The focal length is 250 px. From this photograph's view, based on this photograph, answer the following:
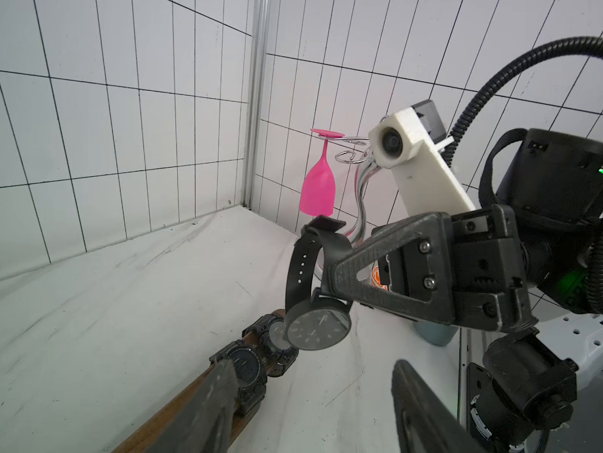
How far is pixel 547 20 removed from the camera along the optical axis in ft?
1.389

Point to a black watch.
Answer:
[317,333]

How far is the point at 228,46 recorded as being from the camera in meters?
0.655

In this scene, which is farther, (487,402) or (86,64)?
(86,64)

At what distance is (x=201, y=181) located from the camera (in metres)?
0.748

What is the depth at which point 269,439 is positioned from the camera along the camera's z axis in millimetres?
301

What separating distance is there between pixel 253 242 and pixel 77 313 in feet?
1.042

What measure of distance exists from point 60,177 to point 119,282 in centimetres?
26.4

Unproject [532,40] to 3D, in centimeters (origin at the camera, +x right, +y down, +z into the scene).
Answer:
(41.0, -30.9, 44.0)

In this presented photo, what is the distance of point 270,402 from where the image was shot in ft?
1.085

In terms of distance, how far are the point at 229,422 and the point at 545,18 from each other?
2.241 ft

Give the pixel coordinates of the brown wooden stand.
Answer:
(168, 416)

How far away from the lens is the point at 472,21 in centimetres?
47.1

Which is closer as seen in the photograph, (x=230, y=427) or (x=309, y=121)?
(x=230, y=427)

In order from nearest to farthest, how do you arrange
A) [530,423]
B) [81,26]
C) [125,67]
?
[530,423] < [81,26] < [125,67]

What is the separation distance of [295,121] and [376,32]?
266 mm

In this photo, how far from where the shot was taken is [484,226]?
128mm

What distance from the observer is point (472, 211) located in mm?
140

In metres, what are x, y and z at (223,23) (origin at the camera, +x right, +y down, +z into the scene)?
(-0.188, -0.458, 0.621)
